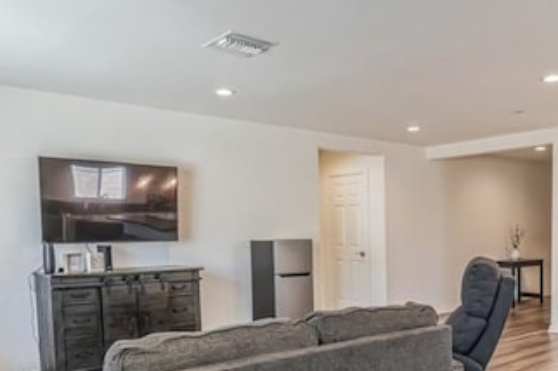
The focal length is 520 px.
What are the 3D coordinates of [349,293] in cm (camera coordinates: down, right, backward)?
(159, 104, -743)

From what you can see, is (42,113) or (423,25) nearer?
(423,25)

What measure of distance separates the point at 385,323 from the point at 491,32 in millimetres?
1910

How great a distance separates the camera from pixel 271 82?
419 cm

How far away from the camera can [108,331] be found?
4.21 metres

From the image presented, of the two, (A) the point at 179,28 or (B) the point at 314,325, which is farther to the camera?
(A) the point at 179,28

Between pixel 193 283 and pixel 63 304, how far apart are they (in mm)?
1085

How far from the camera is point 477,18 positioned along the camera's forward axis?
112 inches

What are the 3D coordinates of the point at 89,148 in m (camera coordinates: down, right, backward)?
(-0.32, -1.68, -4.78)

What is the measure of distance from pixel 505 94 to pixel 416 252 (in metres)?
3.23

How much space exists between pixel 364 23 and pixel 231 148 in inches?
115

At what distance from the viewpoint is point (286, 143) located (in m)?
6.09

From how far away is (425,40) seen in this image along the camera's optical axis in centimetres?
320

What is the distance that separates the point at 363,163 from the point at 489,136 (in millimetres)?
1714

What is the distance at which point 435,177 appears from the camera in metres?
7.56

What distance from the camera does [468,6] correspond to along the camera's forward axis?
269cm

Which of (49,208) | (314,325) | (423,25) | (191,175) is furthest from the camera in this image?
(191,175)

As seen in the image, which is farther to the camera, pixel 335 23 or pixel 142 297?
pixel 142 297

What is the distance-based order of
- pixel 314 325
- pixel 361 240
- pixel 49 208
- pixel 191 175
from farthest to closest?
1. pixel 361 240
2. pixel 191 175
3. pixel 49 208
4. pixel 314 325

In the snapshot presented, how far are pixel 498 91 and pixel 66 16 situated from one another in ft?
11.0

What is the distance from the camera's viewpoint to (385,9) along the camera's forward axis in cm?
276

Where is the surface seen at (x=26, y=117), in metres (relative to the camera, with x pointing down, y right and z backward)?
(-0.56, -2.09, -4.52)

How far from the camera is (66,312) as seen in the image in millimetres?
4066
